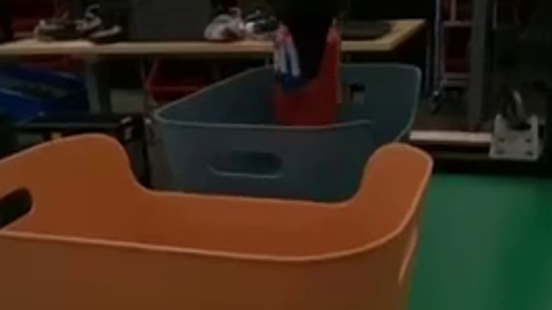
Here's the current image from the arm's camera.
### which is nearer, pixel (517, 143) or pixel (102, 222)
Pixel (102, 222).

### What is the depth value of pixel (503, 238) in centimeters?
About 56 cm.

### Report the depth value at pixel (162, 125). [centimeters]
About 53 cm.

### Which one is closer up, pixel (77, 125) or pixel (455, 193)?
Pixel (455, 193).

### Length of the straight line joining pixel (517, 143) and pixel (503, 238) in centimeters?
About 21 cm.

